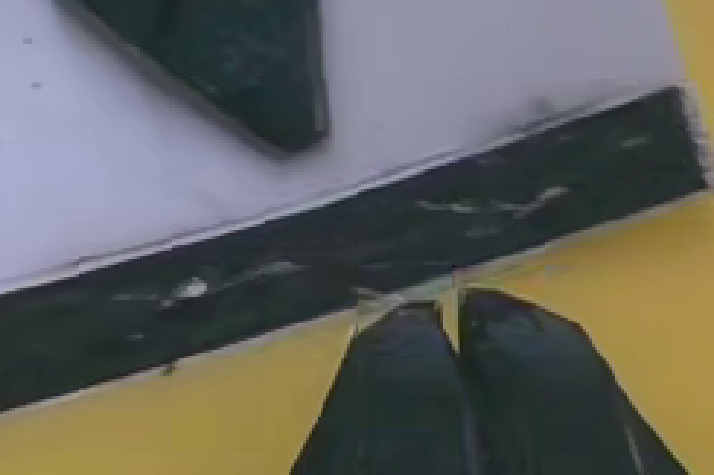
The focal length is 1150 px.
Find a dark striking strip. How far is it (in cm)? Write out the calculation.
Pixel: (304, 272)
Endpoints: (269, 220), (300, 320)
Apparent size = √((300 − 269)² + (320 − 220)²) = 105 px
Physical size ≈ 1.0 cm
Distance from the camera = focal length × physical size ÷ apparent size = 1150 × 1.0 ÷ 105 = 11.0 cm
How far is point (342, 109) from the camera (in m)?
0.11
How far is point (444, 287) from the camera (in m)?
0.11
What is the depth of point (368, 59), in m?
0.11
